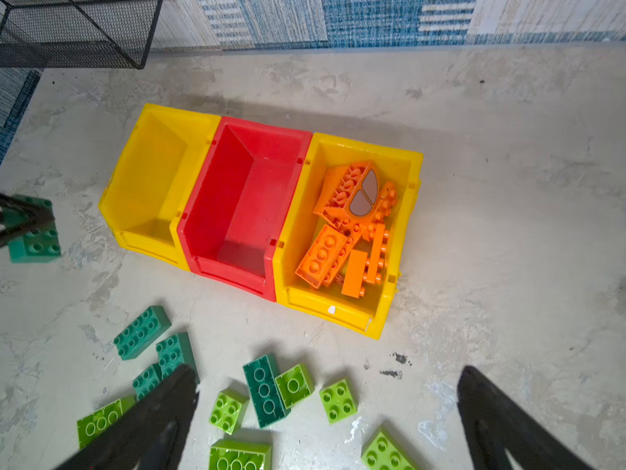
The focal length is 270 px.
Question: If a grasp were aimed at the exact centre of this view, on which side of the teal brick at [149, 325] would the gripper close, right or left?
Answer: right

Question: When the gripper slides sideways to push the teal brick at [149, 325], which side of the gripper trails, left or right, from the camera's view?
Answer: right

